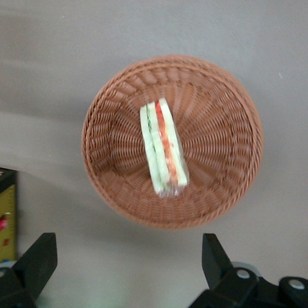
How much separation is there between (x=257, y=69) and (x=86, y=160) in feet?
1.052

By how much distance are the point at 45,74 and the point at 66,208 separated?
263 millimetres

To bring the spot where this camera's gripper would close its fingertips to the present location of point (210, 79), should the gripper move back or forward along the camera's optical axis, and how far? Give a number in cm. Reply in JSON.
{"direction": "forward", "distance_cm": 21.2}

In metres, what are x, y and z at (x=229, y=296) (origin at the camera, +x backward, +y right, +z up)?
(-0.086, 0.026, -0.050)

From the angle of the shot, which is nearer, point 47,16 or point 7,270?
point 7,270

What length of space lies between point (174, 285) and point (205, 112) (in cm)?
39.4

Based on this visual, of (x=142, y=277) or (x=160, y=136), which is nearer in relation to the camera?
(x=160, y=136)

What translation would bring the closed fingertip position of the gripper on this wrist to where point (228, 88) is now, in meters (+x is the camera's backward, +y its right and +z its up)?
(-0.211, 0.125, 0.152)

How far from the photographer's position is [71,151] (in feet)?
1.541

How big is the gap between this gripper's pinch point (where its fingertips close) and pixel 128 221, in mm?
361

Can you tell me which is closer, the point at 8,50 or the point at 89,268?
the point at 8,50

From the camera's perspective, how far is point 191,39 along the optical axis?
40.2cm

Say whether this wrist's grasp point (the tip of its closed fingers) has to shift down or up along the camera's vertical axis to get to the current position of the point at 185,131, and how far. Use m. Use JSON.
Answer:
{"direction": "up", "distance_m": 0.093}

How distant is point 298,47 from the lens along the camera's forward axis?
0.399m

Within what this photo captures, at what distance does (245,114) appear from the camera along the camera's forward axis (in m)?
0.386

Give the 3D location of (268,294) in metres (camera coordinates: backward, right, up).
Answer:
(-0.098, 0.046, -0.056)

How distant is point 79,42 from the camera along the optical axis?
409 millimetres

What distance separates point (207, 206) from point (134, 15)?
1.123 ft

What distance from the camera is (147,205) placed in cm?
46.7

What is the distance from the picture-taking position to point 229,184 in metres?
0.436

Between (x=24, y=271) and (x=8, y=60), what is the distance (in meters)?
0.425

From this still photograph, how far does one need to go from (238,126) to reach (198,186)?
0.434 ft

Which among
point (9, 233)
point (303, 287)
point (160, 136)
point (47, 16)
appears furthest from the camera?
point (9, 233)

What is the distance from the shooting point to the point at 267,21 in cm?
39.0

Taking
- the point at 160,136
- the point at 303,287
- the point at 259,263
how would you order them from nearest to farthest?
the point at 303,287, the point at 160,136, the point at 259,263

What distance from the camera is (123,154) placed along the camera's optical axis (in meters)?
0.453

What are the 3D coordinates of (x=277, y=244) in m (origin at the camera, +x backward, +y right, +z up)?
(-0.513, 0.254, -0.187)
